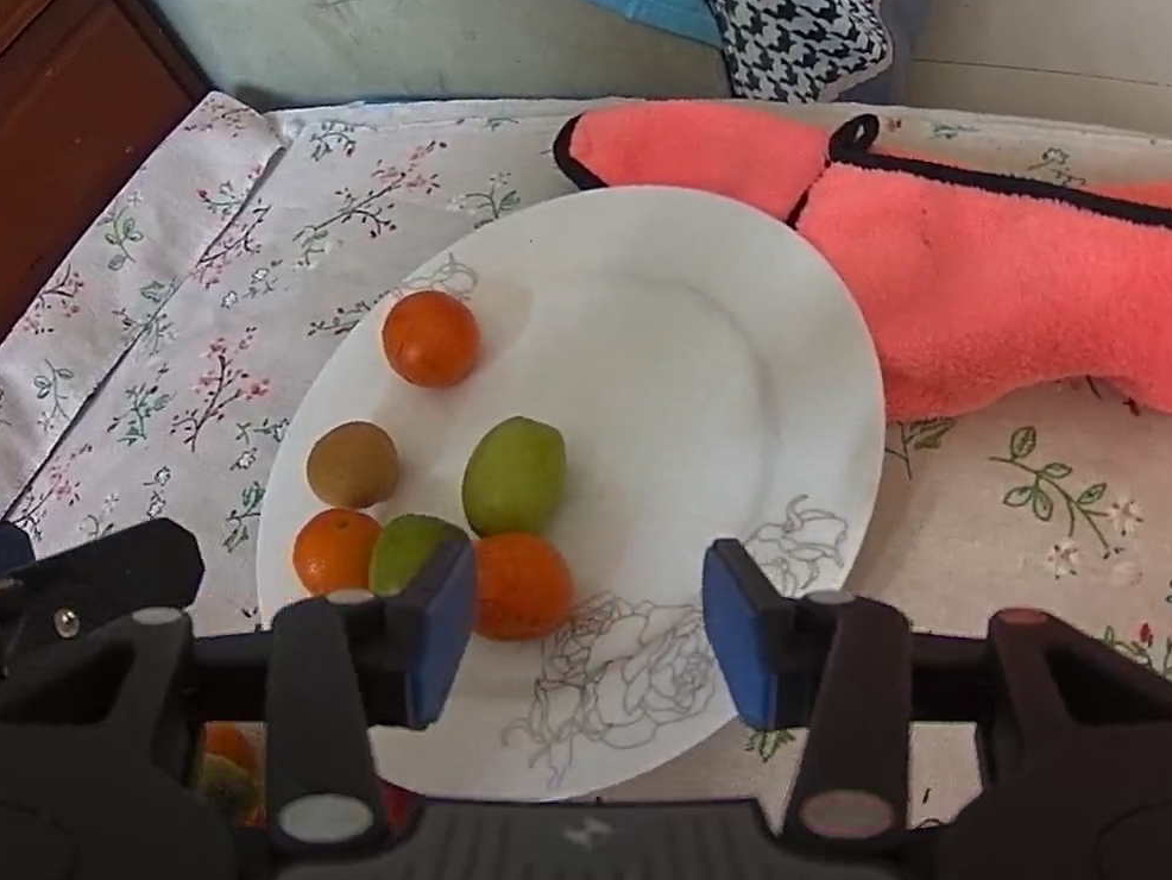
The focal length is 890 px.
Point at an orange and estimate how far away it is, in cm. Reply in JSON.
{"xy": [522, 585], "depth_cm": 22.4}
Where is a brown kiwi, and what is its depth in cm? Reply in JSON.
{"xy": [352, 463], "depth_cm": 27.2}
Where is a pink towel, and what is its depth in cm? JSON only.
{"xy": [1130, 312], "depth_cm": 18.5}
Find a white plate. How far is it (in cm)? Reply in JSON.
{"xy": [716, 312], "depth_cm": 27.0}
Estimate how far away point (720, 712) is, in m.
0.190
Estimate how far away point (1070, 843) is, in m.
0.049
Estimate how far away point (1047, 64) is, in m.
0.757
